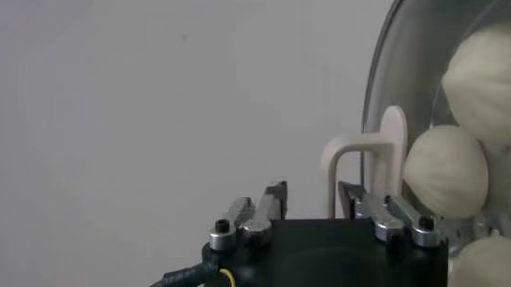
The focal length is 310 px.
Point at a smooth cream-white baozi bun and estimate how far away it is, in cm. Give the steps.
Position in the image: (506, 78)
Opposite edges: (505, 22), (505, 143)
Size in the image = 143 - 22 = 121 px
Real size ≈ 7.7 cm
Distance = focal length · real size / size in the image = 310 · 7.7 / 121 = 19.7 cm
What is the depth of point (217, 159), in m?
0.498
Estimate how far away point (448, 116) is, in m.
0.284
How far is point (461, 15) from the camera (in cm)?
24.9
